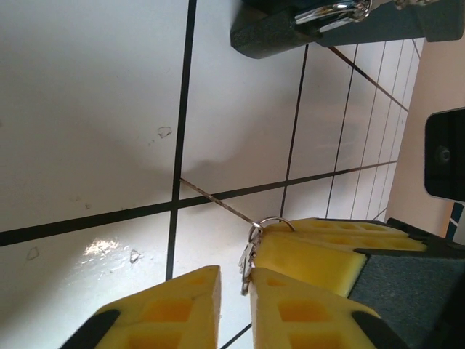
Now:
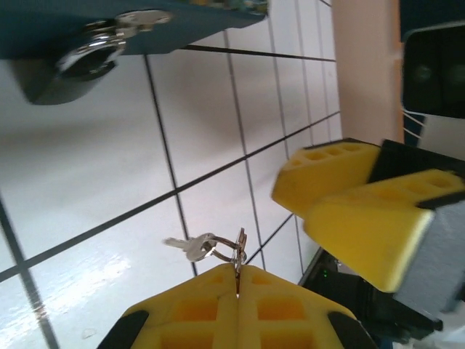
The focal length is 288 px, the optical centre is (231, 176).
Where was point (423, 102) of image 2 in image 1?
moved
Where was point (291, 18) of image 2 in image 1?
[395, 56]
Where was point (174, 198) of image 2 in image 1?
[280, 189]
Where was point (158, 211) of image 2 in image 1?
[267, 197]
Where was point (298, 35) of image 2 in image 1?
[394, 74]
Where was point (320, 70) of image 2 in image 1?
[397, 114]
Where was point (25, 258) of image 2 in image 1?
[175, 198]
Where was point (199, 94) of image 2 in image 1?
[324, 97]
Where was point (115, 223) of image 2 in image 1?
[238, 194]
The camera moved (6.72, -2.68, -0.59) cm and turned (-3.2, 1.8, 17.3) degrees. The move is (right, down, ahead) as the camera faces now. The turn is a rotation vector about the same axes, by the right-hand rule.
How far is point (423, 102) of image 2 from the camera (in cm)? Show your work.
Same point in image 1: it moved, so can't triangulate
Estimated depth ≈ 14.8 cm
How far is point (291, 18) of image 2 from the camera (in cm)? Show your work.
Same point in image 1: (395, 56)
Lens distortion: small
With the camera's turn undone = (395, 56) rotated by (3.2, -1.8, -17.3) degrees = (342, -4)
Parallax in x = 342 − 291 = 51 px
Pixels from centre = 342 − 231 = 111 px
Depth = (focal length × move right − pixels from centre × move ahead) / parallax = (288 × 6.72 − 111 × (-0.59)) / 51 = (1935.36 − (-65.49)) / 51 = 2000.85 / 51 = 39.2 cm
